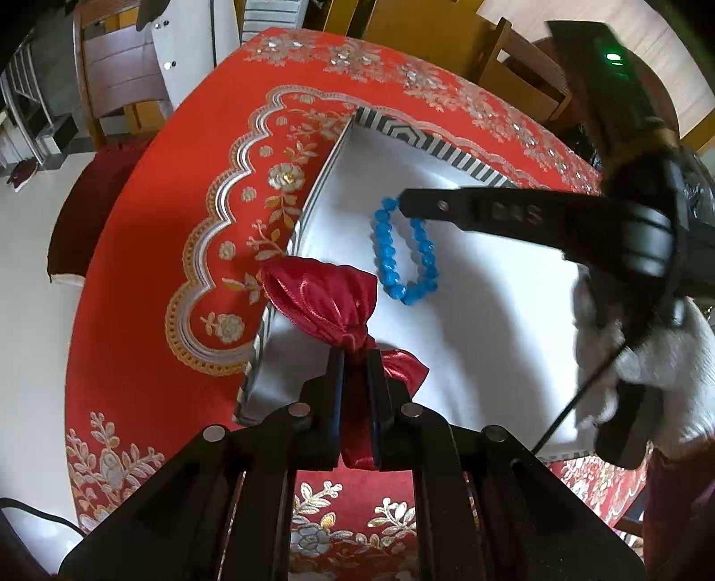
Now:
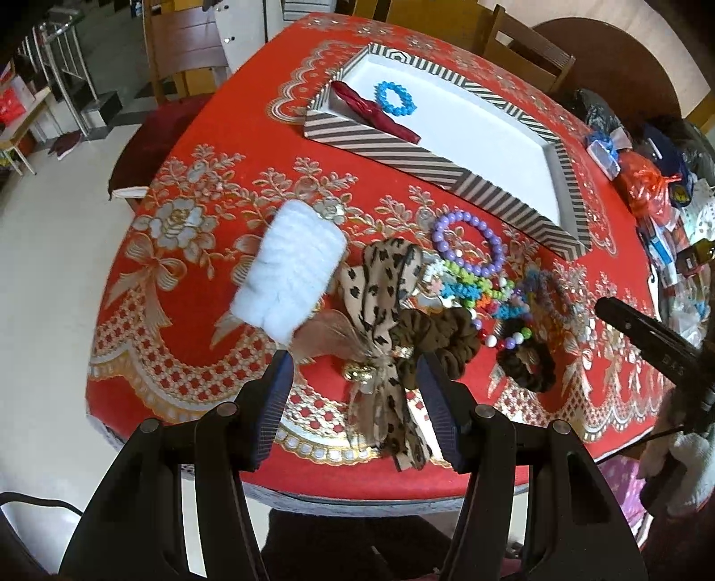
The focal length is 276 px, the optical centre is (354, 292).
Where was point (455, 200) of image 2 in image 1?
hidden
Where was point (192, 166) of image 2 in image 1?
[102, 458]
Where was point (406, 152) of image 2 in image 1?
hidden
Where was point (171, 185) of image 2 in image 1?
[93, 483]
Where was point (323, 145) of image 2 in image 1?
hidden
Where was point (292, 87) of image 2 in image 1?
[207, 244]
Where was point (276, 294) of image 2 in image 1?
out of view
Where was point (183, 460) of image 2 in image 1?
on the gripper
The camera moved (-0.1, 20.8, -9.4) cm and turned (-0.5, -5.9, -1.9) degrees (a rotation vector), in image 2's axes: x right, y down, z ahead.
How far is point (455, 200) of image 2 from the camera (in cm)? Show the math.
Match in image 1: hidden, so can't triangulate
Depth by eye ≈ 24.0 cm
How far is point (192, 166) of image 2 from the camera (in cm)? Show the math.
Match in image 1: (102, 458)
Lens distortion: too large to triangulate
Depth by eye ≈ 19.9 cm
